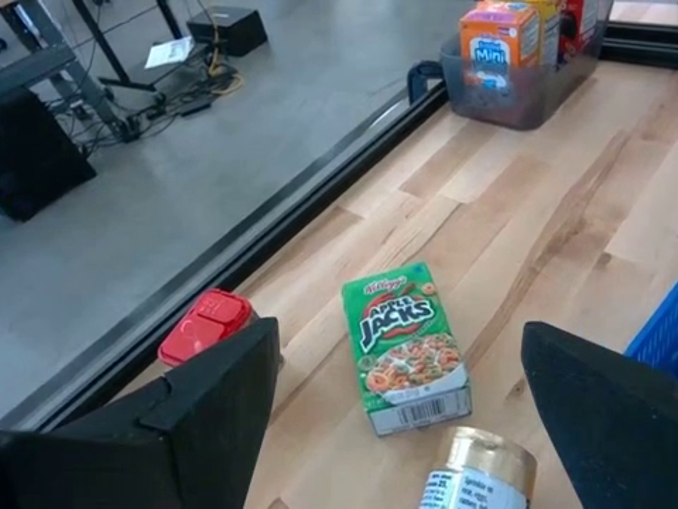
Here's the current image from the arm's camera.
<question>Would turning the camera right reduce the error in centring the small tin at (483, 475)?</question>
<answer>yes</answer>
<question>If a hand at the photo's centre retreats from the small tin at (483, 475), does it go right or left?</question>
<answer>left</answer>
